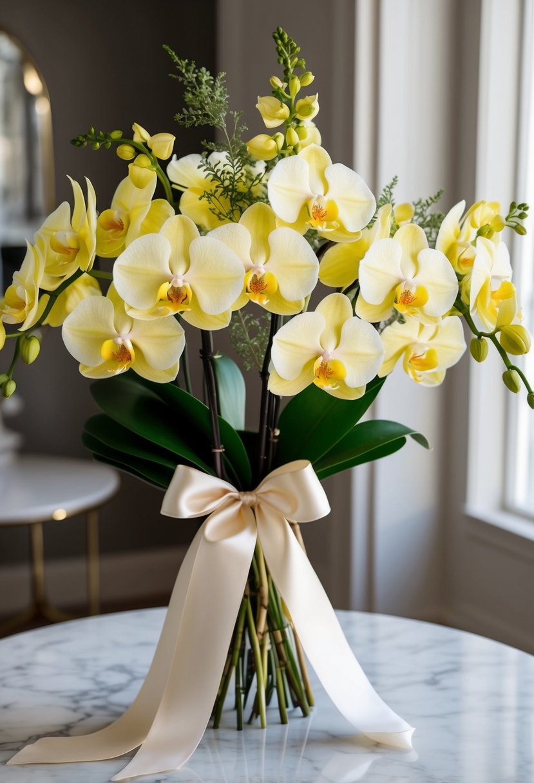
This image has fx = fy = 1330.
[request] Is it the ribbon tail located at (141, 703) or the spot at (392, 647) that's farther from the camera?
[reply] the spot at (392, 647)
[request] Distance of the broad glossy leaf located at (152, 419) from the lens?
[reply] around 1026 mm
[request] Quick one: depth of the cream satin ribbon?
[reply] around 996 mm
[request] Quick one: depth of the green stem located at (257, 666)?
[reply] around 1049 mm
